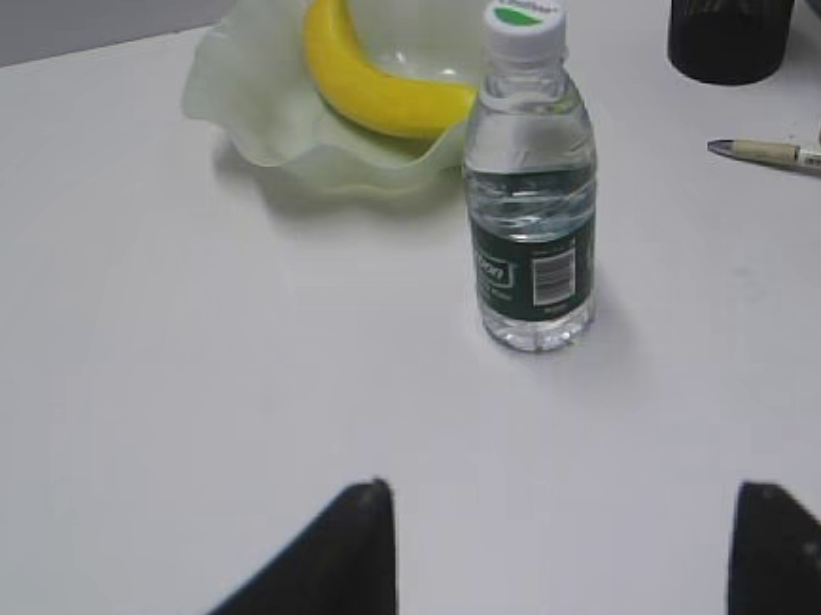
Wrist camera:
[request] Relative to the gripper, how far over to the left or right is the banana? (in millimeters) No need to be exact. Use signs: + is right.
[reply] -85
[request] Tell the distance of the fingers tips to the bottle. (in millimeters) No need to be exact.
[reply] 267
